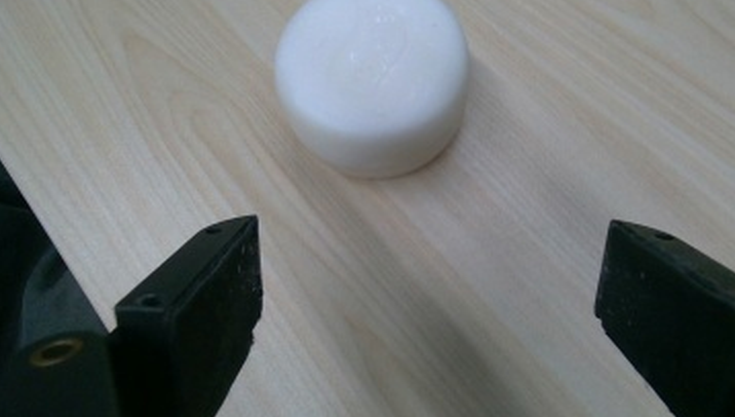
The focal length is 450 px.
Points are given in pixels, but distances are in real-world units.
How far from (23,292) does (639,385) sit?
1.050 feet

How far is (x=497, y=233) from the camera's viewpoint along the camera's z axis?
157 millimetres

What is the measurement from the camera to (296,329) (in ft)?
0.505

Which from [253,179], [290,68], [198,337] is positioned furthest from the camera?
[253,179]

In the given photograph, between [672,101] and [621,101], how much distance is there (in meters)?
0.019

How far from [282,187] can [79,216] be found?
0.079 m

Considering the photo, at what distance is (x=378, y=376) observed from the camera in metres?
0.148

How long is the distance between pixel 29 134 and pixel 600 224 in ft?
0.735

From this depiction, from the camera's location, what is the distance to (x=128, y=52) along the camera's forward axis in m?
0.191

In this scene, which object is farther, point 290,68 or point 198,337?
point 290,68

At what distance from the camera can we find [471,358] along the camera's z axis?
0.481 ft

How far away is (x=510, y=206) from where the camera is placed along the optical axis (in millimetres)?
159

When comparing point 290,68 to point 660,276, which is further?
point 290,68

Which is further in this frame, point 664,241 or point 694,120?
point 694,120

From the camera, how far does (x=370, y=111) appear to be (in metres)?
0.133

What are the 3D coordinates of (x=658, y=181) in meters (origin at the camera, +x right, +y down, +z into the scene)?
(0.106, -0.010, 0.157)

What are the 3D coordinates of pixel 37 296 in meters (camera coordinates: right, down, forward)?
(-0.194, 0.052, 0.268)

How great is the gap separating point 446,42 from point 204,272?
0.343ft

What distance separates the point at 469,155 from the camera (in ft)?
0.544

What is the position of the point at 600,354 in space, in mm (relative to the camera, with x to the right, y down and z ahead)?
(77, 48, 143)

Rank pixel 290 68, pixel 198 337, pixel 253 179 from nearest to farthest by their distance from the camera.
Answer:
1. pixel 198 337
2. pixel 290 68
3. pixel 253 179

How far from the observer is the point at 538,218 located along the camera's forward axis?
157mm

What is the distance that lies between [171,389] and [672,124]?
0.599ft
